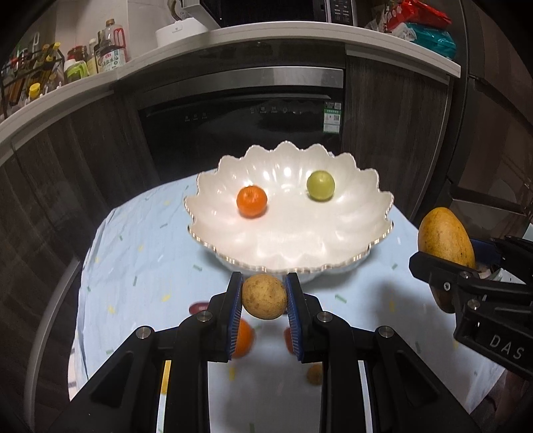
**Say which is more distant from the camera: the white scalloped bowl or the small round brown fruit at (264, 295).**
The white scalloped bowl

**Judging by the image, how wide do you think the green round fruit at (320, 185) is? Give it in centimeters.**
4.7cm

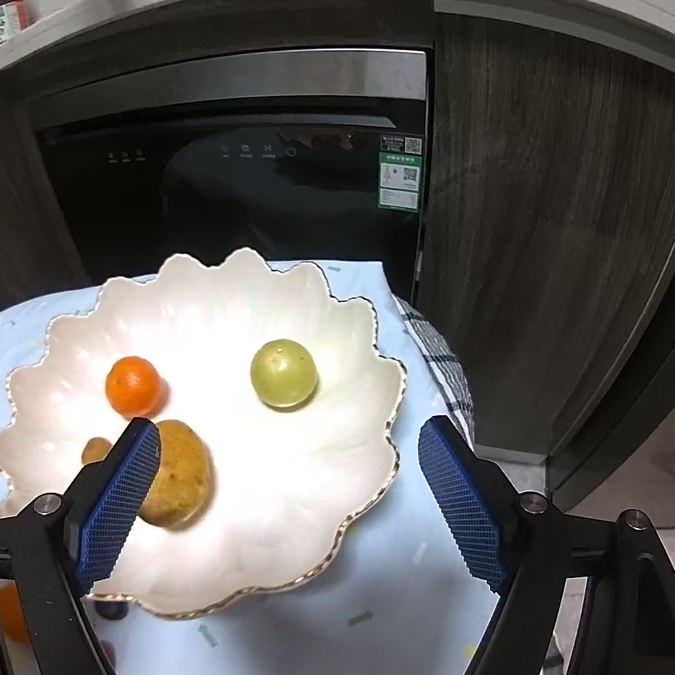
**Say which is more distant from the camera: the yellow-brown mango or the tangerine.**
The tangerine

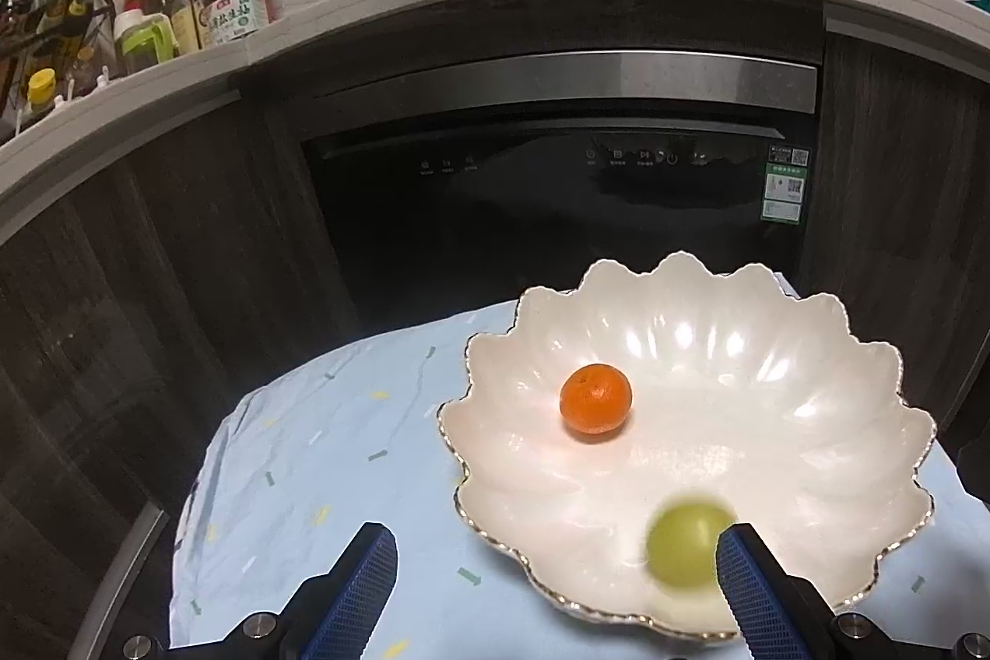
**Say which is more distant from the camera: the small mandarin or the black built-in dishwasher.**
The black built-in dishwasher

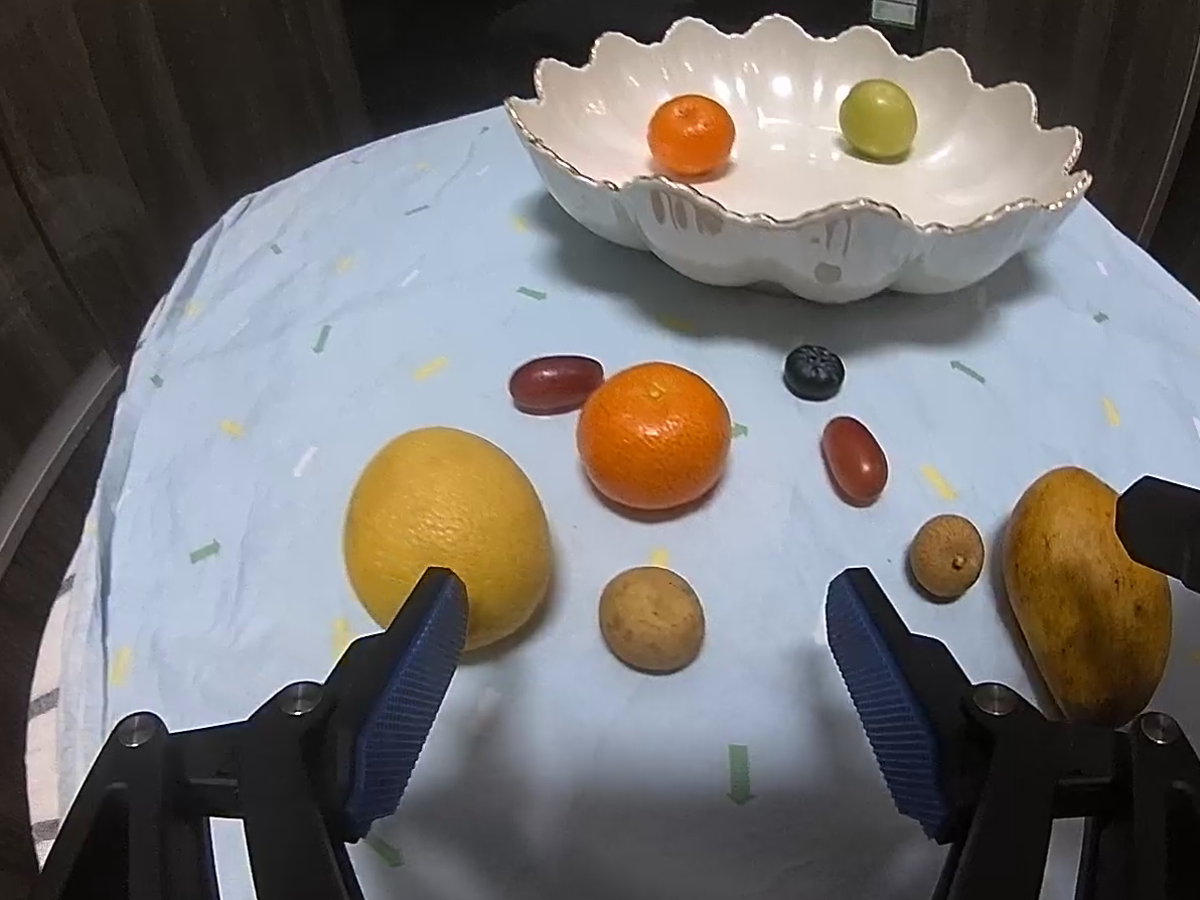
**Say which is more distant from the camera: the blueberry or the green fruit at (878, 120).**
The green fruit

